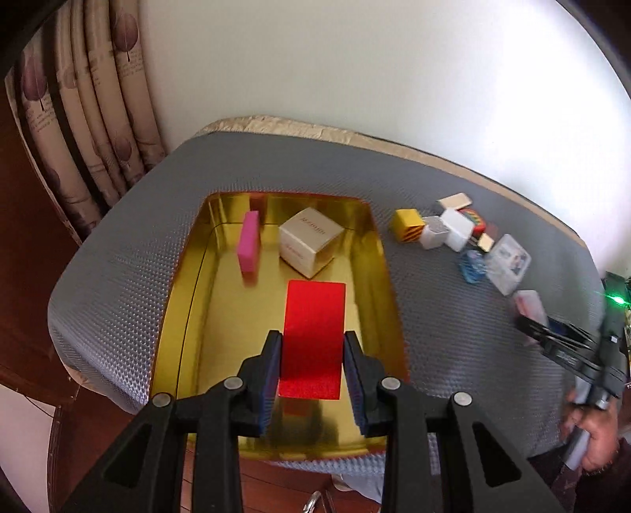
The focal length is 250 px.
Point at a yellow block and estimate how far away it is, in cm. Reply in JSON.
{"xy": [406, 225], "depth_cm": 26.3}
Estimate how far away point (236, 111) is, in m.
0.501
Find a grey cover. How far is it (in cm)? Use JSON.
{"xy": [108, 302], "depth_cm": 20.8}
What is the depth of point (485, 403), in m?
0.176
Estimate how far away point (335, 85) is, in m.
0.407
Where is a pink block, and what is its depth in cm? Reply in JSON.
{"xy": [248, 248], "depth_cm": 21.8}
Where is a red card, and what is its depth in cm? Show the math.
Position in the image: (314, 310)
Endpoints: (283, 337), (342, 342)
Size in pixels = sqrt((342 - 283)^2 + (342 - 337)^2) = 59 px
True size: about 2.8 cm
Depth = focal length * true size / size in pixels = 250 * 2.8 / 59 = 11.9 cm
